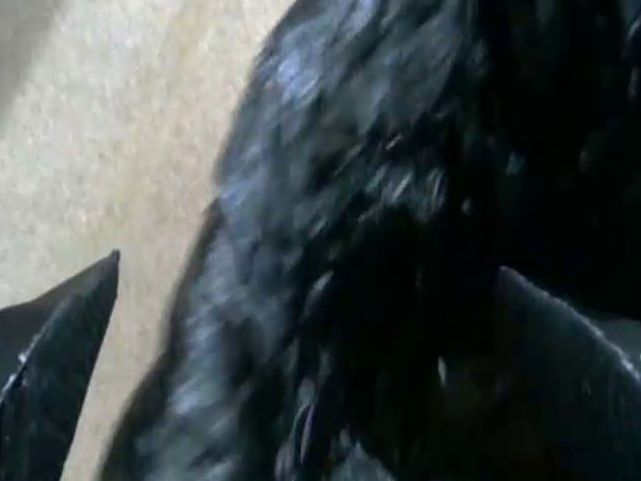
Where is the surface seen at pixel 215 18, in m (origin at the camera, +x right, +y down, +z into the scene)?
(-0.095, -0.150, 0.446)

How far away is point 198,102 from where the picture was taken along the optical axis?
1.337 ft

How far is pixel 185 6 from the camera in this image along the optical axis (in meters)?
0.445

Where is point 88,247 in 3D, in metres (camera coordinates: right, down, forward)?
(-0.169, 0.003, 0.341)

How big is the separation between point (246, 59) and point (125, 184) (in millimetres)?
139

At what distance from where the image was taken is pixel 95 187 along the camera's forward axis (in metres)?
0.360

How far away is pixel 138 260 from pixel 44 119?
0.126 metres

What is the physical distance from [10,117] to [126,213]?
118mm

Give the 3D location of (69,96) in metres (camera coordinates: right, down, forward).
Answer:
(-0.205, -0.089, 0.387)

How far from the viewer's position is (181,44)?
428 mm

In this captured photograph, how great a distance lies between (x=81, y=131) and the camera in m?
0.376

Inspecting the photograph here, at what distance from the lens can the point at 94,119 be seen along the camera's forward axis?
0.382 meters

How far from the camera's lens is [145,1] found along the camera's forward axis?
1.443 feet

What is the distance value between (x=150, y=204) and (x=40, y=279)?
0.088 m

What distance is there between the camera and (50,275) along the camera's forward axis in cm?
32.8

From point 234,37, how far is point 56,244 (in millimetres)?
207

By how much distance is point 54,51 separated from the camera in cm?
40.1
